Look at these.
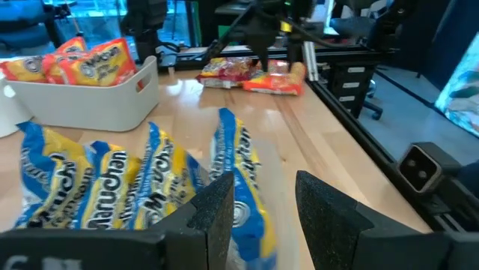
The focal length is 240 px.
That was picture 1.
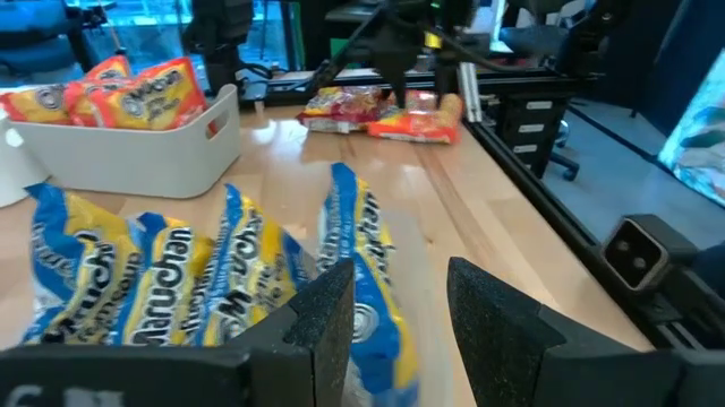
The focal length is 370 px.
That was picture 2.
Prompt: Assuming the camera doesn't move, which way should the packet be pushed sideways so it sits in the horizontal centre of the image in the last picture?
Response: right

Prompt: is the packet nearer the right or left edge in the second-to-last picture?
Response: left

